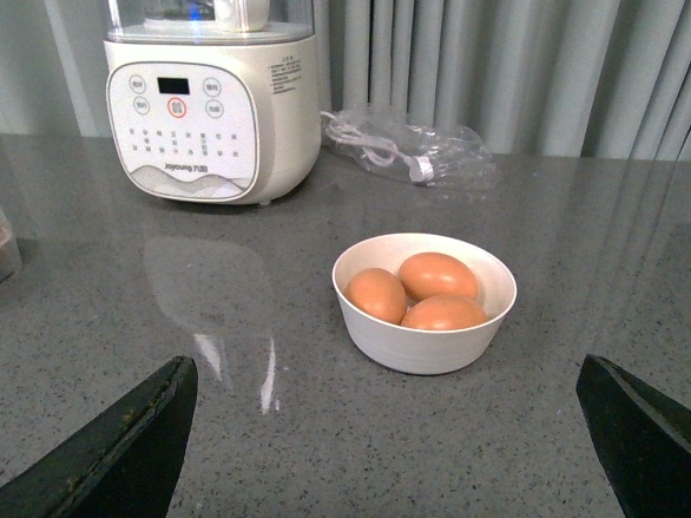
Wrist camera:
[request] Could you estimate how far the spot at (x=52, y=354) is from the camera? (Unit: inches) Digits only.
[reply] 12
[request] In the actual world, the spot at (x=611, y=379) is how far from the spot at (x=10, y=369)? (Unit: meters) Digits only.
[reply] 0.34
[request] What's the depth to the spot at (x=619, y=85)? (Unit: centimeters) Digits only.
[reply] 66
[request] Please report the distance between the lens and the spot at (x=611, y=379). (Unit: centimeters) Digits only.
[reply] 9
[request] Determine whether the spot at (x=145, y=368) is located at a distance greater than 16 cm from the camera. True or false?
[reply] True.
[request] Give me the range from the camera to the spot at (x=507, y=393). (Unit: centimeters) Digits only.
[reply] 28
